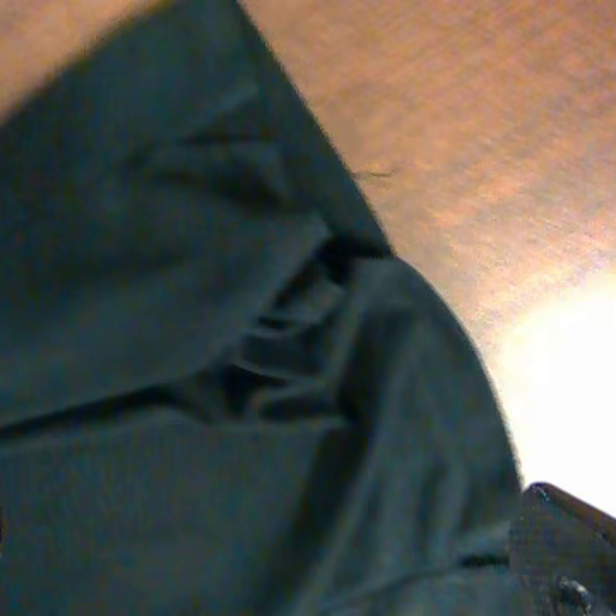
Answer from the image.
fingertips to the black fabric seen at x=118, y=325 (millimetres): 183
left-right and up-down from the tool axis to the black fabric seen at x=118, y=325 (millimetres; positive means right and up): [-65, -47]
